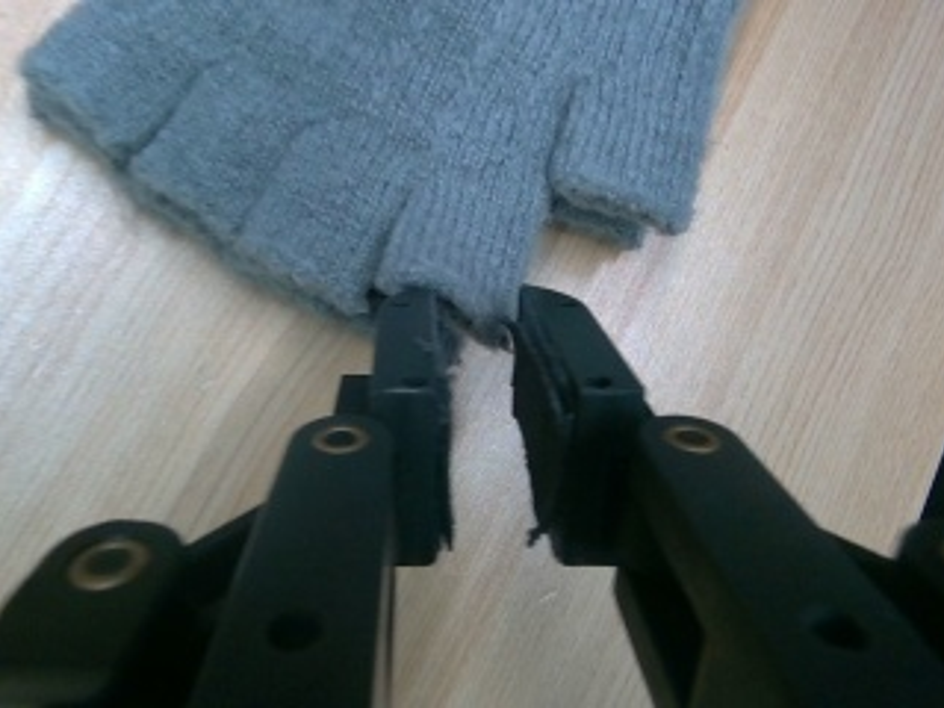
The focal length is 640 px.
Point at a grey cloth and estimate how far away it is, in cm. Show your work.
Position in the image: (367, 137)
Endpoints: (119, 168), (697, 168)
Apparent span = 697 − 119 = 578 px
Physical span ≈ 11.1 cm
Depth = focal length × physical span ÷ apparent span = 640 × 11.1 ÷ 578 = 12.3 cm
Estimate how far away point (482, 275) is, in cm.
10.1
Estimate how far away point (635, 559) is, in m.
0.08
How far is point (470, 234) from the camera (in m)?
0.10
